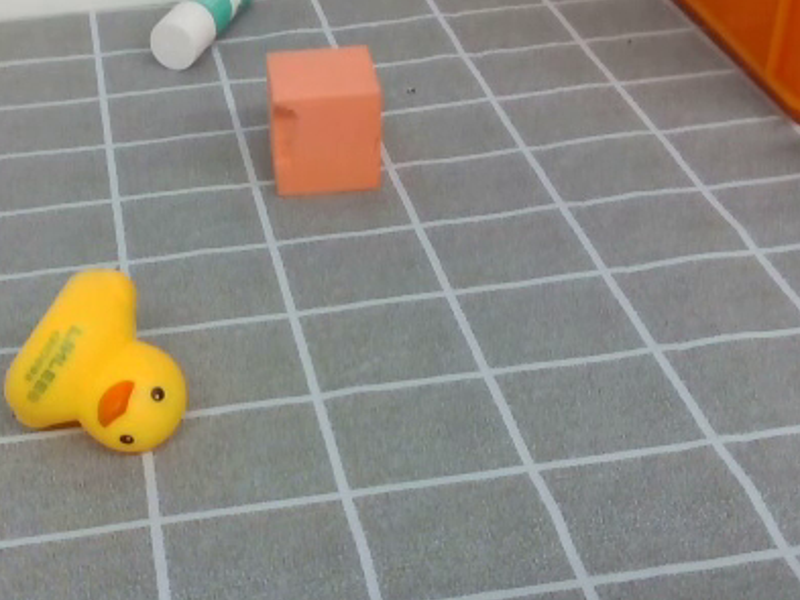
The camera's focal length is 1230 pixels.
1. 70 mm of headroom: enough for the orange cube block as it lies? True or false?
true
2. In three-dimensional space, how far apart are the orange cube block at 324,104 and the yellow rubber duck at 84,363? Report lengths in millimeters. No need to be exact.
about 148 mm
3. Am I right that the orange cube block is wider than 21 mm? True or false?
true
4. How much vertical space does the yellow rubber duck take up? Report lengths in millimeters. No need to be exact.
about 40 mm
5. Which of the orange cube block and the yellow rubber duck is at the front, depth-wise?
the yellow rubber duck
